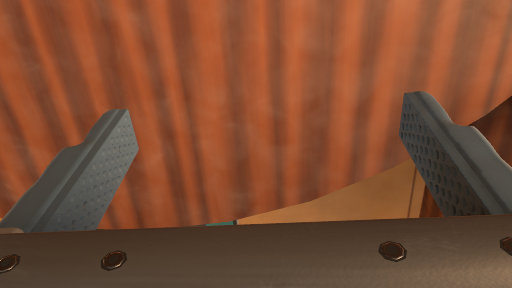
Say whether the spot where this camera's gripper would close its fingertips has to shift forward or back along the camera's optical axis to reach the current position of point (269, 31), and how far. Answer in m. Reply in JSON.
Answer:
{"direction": "forward", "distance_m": 0.278}

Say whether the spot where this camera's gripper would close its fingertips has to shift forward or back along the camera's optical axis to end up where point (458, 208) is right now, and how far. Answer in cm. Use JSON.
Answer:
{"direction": "back", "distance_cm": 5.2}

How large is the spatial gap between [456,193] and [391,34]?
0.367 m

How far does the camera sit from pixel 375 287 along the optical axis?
0.063 meters

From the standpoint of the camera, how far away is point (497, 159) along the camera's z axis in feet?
0.366

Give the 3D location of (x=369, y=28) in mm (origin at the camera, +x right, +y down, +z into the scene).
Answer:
(126, -128, 437)

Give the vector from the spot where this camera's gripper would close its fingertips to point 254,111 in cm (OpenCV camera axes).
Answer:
(-0.5, -3.2, 33.1)

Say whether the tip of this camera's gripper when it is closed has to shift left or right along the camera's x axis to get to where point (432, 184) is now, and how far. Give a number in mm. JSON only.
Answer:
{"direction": "right", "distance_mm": 55}

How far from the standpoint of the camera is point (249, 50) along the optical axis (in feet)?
1.488

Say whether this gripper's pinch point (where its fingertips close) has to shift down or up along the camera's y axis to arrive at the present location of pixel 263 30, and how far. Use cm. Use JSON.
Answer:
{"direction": "up", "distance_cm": 11.8}

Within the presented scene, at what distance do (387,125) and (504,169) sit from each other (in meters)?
0.407

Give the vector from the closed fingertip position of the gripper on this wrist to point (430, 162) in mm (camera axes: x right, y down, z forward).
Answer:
(54, 15, -34)

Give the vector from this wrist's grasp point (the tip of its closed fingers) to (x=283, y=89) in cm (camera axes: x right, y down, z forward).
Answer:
(3.0, -5.7, 31.4)

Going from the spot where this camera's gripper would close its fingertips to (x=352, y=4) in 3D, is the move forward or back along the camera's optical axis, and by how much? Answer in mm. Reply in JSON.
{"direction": "forward", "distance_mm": 260}

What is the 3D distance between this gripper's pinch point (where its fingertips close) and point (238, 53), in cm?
30.8

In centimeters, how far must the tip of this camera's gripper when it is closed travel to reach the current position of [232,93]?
32.5

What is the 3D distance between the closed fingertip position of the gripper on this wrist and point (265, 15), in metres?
0.300

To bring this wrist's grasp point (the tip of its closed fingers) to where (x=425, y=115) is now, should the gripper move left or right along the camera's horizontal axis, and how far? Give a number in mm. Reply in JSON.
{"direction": "right", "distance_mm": 56}

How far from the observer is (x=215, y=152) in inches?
20.78

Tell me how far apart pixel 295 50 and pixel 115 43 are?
207 mm
